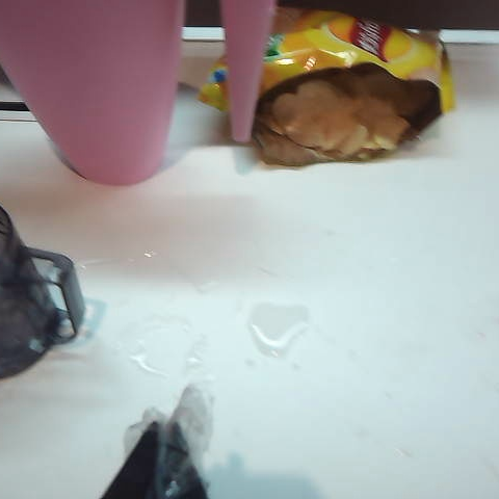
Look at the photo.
[INFO] fingertip-to-handle at (68, 280) distance: 21cm
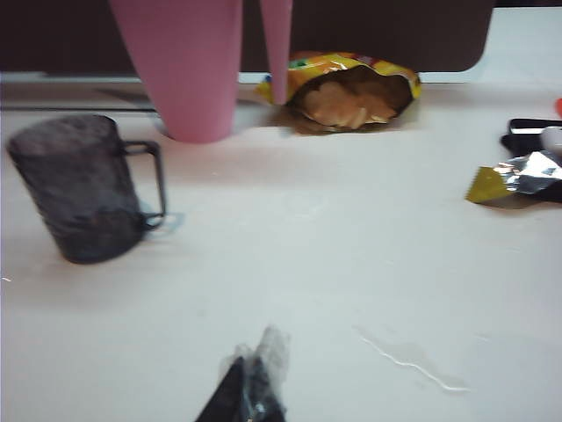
[INFO] fingertip-to-foil wrapper at (533, 175) distance: 36cm
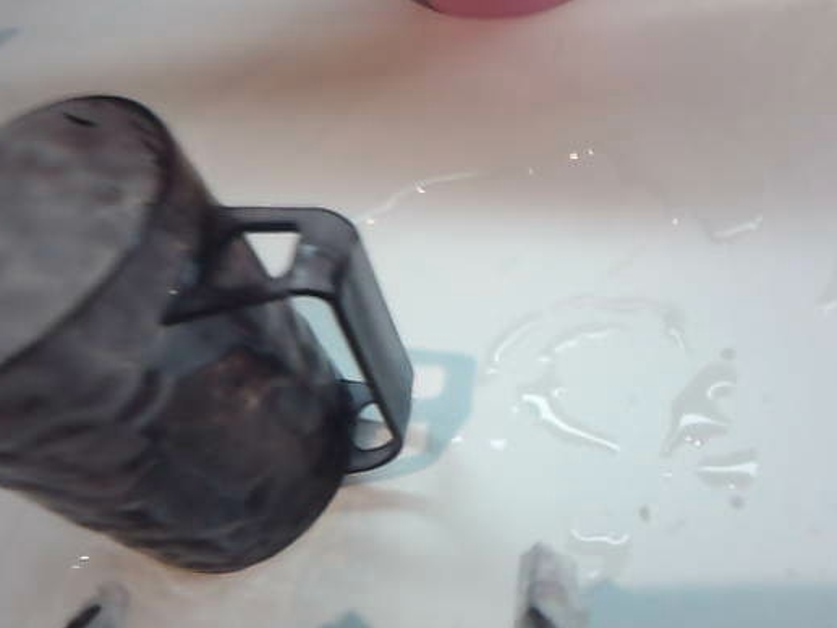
[INFO] fingertip-to-handle at (332, 271) distance: 6cm
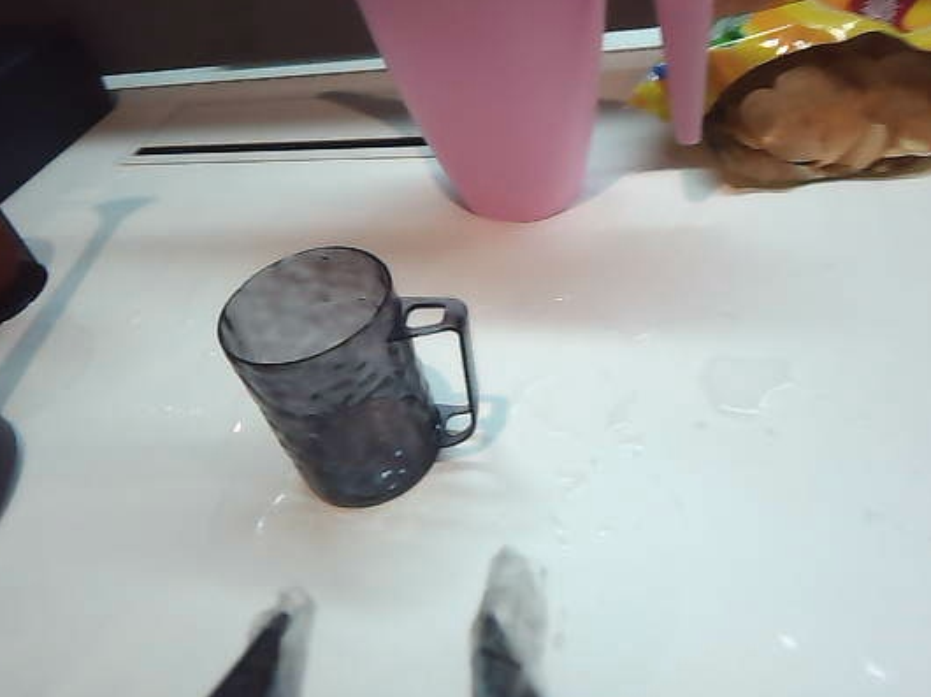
[INFO] fingertip-to-handle at (455, 315) distance: 24cm
